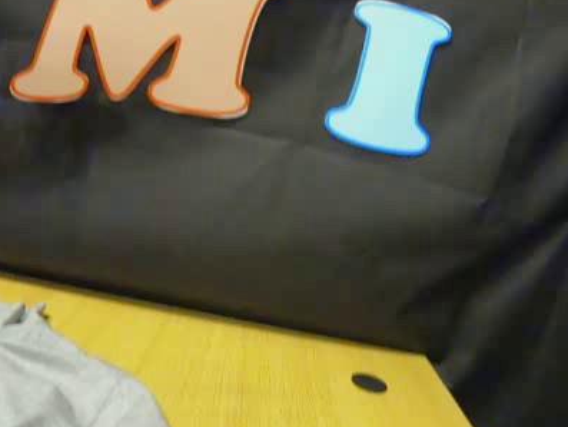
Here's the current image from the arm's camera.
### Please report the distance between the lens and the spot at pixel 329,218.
It's about 0.704 m away.

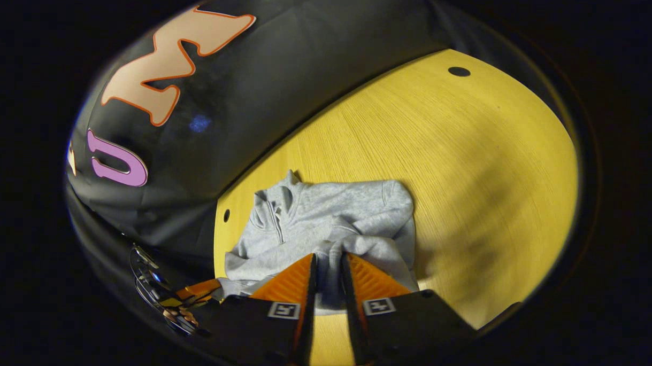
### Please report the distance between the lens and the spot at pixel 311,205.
It's about 0.292 m away.

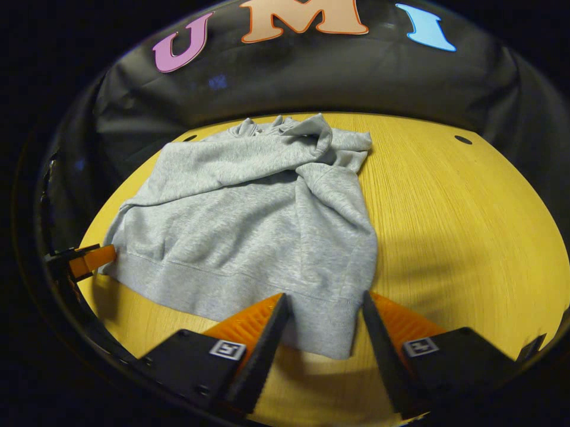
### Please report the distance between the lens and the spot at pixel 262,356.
It's about 0.067 m away.

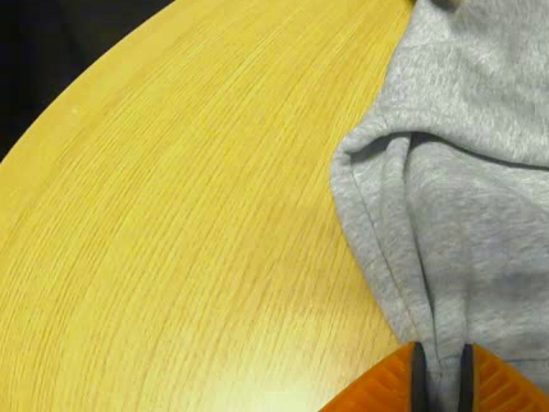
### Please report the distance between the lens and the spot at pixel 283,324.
It's about 0.171 m away.

